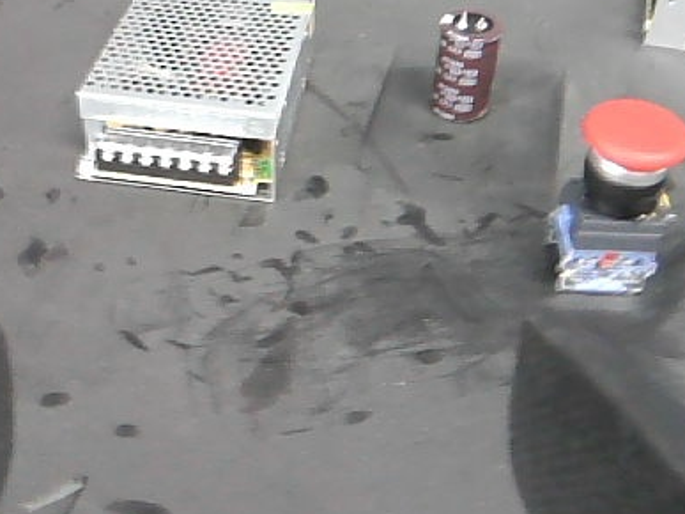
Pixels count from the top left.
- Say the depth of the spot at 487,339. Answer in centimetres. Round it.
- About 36 centimetres
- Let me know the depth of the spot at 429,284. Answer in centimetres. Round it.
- About 38 centimetres
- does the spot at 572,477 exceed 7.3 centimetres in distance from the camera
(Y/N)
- Y
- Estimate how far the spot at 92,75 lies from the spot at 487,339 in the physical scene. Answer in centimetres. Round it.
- About 22 centimetres
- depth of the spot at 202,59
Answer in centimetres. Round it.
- About 42 centimetres
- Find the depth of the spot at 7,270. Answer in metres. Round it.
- About 0.37 metres
